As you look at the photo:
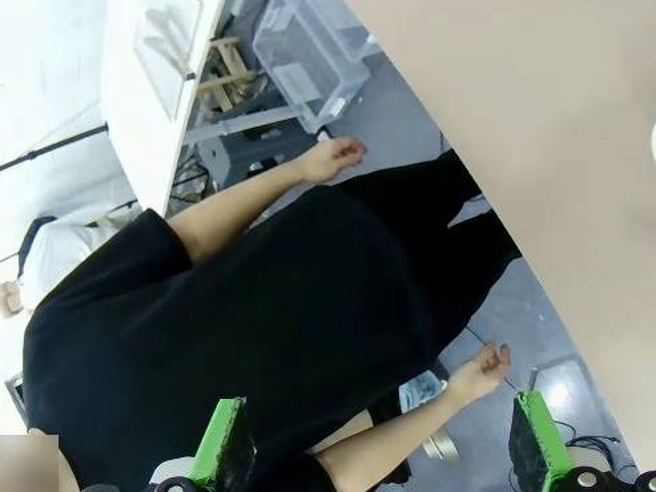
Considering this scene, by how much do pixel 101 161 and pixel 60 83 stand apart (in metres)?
0.681

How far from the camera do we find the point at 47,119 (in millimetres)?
1893

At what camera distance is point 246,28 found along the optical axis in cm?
203.6

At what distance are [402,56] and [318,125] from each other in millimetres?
1366

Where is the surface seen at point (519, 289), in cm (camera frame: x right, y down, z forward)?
(67.5, 15.0, 161.0)

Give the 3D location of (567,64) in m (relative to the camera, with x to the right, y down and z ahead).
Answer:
(0.218, -0.171, 0.387)

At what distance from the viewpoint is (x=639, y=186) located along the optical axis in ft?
1.241

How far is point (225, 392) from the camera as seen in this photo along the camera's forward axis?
48.1cm

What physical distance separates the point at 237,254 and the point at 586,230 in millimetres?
383

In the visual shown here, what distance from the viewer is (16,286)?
2.492m

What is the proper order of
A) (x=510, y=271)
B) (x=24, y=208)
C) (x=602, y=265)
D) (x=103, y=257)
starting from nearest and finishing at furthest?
(x=602, y=265)
(x=103, y=257)
(x=510, y=271)
(x=24, y=208)

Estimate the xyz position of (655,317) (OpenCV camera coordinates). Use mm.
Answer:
(330, 69, 406)

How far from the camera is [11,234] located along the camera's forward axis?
2363mm

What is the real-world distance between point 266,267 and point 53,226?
2201 millimetres

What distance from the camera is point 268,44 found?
6.300 ft

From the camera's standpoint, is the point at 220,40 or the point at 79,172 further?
the point at 79,172

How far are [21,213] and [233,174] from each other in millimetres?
1433

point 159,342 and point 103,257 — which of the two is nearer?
point 159,342

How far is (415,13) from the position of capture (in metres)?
0.496

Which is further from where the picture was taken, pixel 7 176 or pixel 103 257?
pixel 7 176

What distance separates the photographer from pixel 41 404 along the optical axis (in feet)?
1.484

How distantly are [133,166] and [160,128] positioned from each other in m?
0.379

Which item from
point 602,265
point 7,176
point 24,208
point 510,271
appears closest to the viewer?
point 602,265
